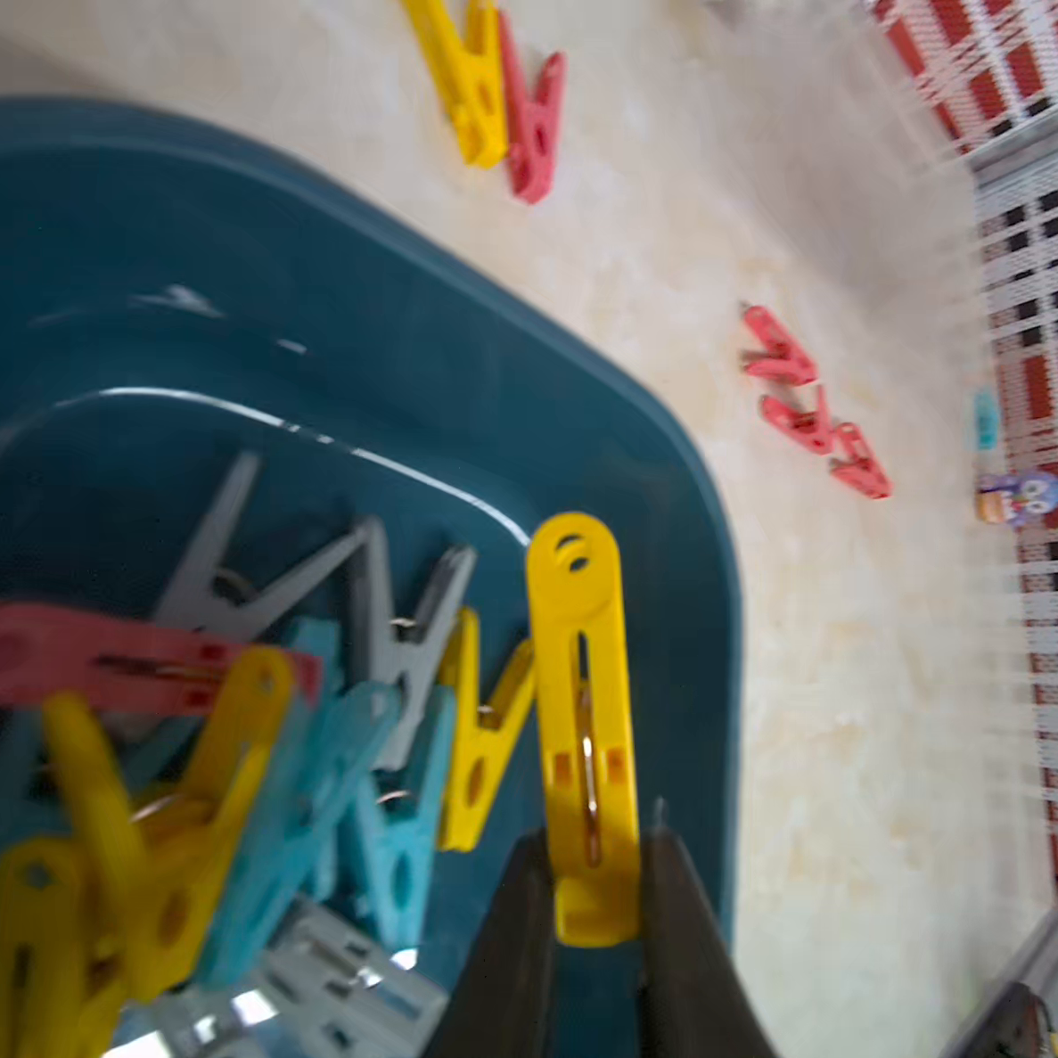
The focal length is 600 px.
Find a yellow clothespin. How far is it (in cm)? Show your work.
Location: (569, 559)
Edges: (540, 733), (630, 726)
Span in the image = sqrt((630 - 540)^2 + (733 - 726)^2) = 90 px
Physical span: about 1.2 cm
Depth = focal length * physical span / span in the image = 600 * 1.2 / 90 = 8.0 cm
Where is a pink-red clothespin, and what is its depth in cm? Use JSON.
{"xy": [860, 473], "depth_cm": 34.6}
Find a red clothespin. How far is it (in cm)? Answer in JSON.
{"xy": [533, 113], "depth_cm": 19.6}
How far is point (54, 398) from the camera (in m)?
0.111
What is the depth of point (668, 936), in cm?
7.0
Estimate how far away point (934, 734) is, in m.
0.399
